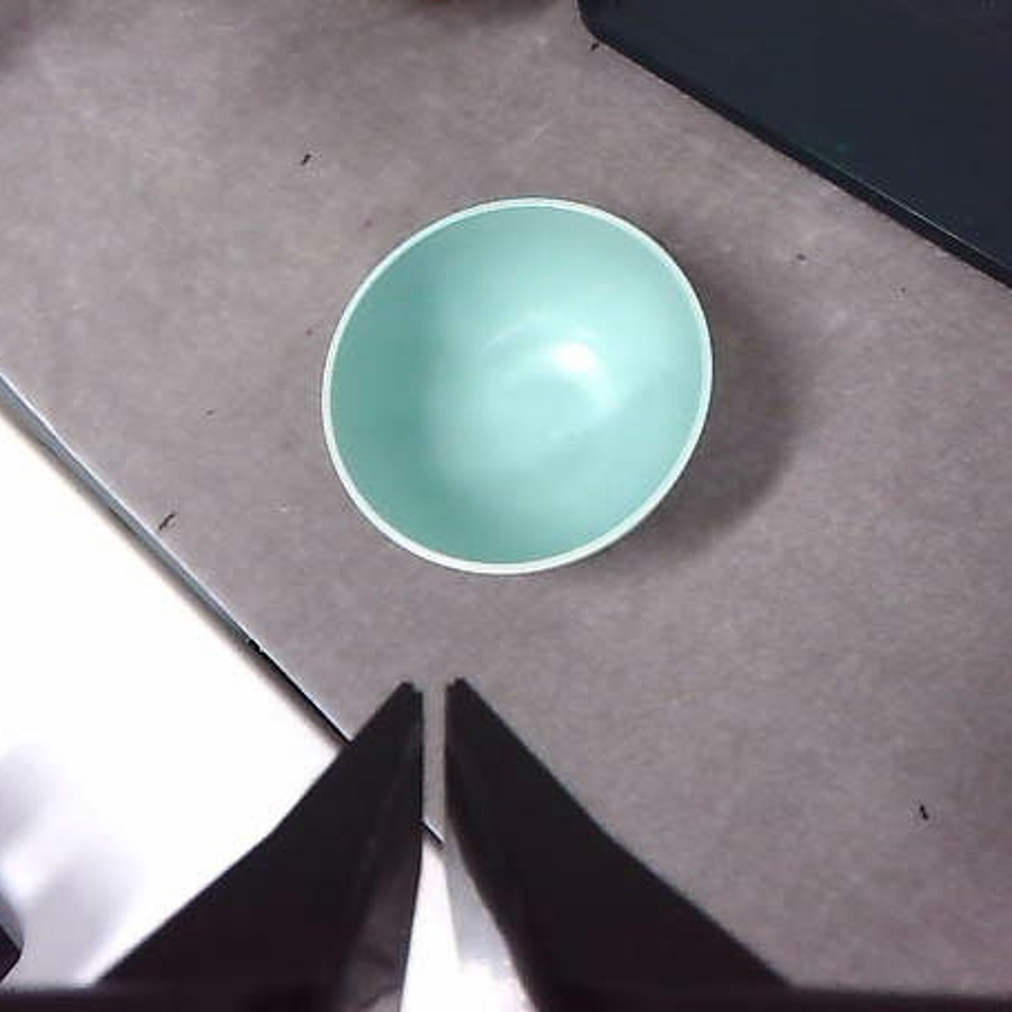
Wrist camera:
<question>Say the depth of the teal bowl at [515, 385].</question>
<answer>About 14.2 inches</answer>
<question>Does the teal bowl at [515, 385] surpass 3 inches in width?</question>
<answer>Yes</answer>
